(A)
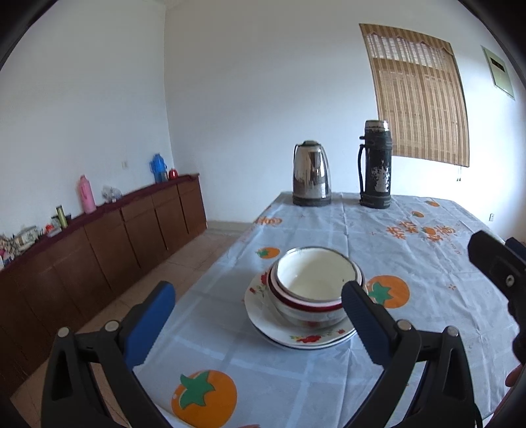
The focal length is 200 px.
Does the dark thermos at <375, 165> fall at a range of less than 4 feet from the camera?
yes

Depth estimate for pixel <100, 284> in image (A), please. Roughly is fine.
4 feet

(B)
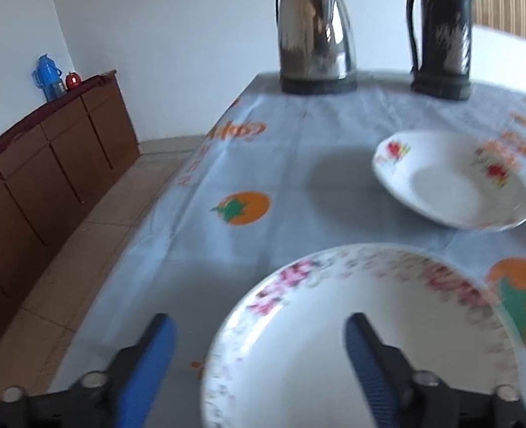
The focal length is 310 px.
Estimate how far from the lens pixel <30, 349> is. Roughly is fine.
4 feet

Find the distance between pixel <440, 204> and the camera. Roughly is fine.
1 foot

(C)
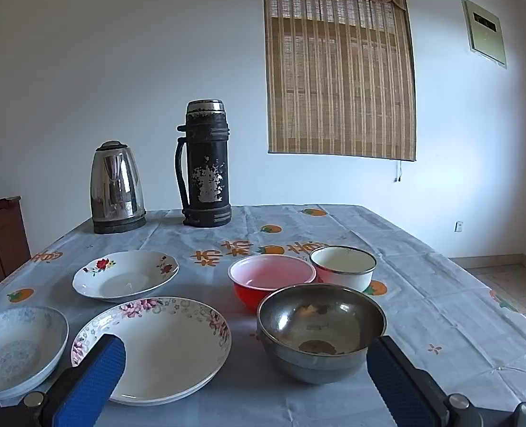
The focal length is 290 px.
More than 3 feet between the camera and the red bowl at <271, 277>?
no

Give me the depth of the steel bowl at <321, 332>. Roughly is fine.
1 foot

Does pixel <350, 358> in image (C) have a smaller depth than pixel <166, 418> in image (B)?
no

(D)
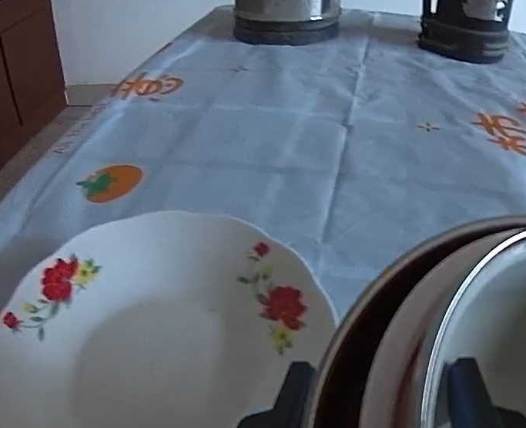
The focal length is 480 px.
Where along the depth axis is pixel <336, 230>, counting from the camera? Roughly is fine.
1 foot

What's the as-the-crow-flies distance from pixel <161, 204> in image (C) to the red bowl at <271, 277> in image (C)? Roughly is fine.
6 feet

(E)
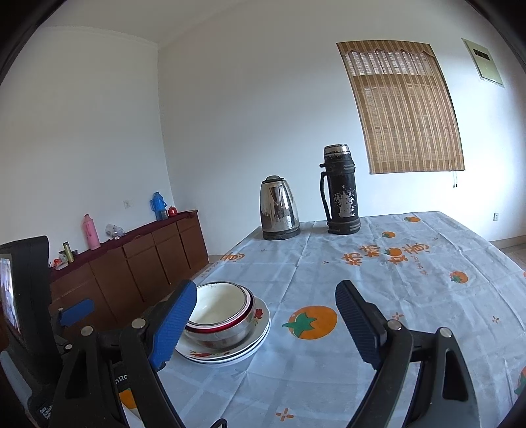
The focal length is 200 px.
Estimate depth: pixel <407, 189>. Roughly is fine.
5 feet

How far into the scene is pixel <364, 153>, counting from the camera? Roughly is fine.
6 feet

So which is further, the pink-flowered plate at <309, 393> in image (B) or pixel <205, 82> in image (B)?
pixel <205, 82> in image (B)

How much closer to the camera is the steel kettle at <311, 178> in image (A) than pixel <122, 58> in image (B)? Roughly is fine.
4 feet

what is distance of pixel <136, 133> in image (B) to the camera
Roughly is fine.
8 feet

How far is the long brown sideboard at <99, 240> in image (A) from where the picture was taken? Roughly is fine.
4 feet

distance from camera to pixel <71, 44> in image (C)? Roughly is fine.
6 feet

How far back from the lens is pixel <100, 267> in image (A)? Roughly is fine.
4 feet

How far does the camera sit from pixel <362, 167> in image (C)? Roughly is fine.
7 feet

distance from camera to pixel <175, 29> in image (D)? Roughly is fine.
7 feet

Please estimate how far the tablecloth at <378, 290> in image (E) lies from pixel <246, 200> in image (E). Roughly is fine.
7 feet

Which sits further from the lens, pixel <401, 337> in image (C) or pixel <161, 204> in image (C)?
pixel <161, 204> in image (C)

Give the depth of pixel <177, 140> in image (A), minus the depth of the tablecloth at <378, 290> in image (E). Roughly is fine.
7 feet

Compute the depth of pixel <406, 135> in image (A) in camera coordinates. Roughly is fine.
5 feet

